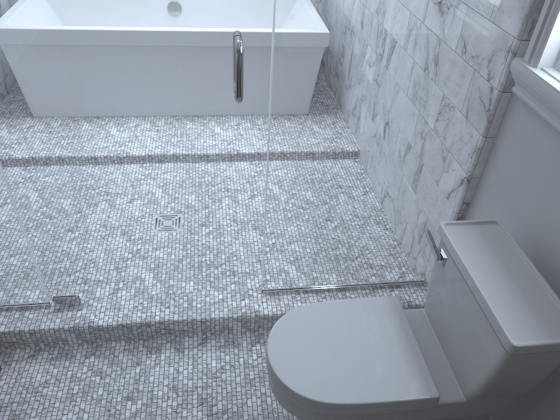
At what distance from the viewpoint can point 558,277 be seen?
1341 mm

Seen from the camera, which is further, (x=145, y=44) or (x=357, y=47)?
(x=357, y=47)

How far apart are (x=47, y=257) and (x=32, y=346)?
1665 millimetres

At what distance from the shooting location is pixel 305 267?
147 inches

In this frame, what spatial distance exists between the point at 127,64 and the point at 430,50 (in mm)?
2553

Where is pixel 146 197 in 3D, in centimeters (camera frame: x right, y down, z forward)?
(-100, -9, 362)

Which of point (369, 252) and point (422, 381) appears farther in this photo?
point (369, 252)

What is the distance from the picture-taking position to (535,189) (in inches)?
56.0

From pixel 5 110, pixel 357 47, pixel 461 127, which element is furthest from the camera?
pixel 357 47

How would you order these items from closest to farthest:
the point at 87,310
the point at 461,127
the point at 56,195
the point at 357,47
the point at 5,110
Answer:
the point at 87,310 < the point at 56,195 < the point at 461,127 < the point at 5,110 < the point at 357,47

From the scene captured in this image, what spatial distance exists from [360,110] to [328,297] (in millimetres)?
2881

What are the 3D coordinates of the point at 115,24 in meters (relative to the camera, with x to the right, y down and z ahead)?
(-1.59, -1.79, 4.68)

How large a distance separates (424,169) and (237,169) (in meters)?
1.55

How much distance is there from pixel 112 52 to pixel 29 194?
54.4 inches

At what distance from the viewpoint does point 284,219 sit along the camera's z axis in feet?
12.5

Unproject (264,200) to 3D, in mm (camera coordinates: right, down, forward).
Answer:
(-124, -76, 3845)

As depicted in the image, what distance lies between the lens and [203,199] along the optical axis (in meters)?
3.69

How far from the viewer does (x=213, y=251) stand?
3.46m

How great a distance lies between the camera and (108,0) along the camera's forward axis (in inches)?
182

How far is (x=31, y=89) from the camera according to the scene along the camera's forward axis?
13.4ft

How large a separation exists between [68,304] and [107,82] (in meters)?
2.74

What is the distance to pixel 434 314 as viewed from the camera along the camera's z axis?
1518 mm

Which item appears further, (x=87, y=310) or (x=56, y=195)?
(x=56, y=195)
